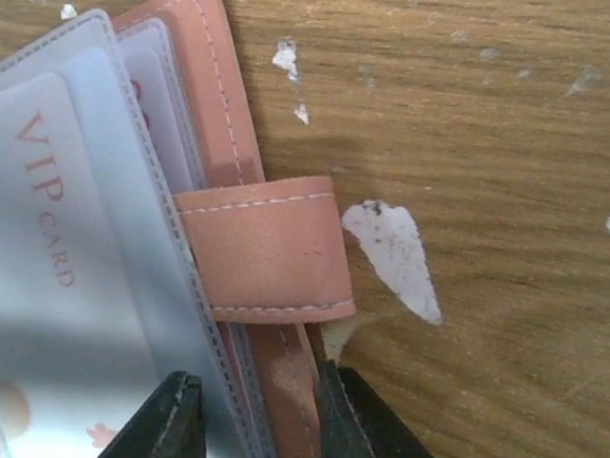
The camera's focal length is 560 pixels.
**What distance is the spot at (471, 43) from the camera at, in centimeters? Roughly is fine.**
Roughly 9 cm.

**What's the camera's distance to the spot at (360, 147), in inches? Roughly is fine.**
Roughly 4 in.

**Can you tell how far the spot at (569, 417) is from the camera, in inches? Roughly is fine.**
Roughly 3 in.

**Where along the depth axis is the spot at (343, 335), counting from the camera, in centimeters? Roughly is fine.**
Roughly 10 cm.

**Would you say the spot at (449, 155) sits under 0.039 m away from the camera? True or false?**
False.

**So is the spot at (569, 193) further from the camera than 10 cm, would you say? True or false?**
False.

